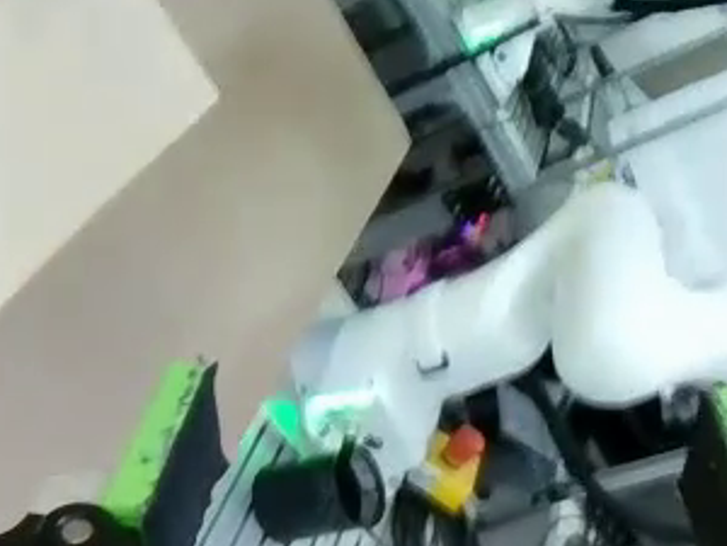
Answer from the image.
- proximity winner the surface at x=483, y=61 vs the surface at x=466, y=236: the surface at x=483, y=61
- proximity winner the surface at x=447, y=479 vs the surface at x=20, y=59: the surface at x=20, y=59
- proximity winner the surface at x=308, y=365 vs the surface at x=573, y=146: the surface at x=308, y=365
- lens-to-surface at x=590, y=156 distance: 1.97 meters
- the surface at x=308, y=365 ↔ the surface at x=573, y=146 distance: 1.33 meters
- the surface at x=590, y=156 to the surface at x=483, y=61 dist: 0.39 meters
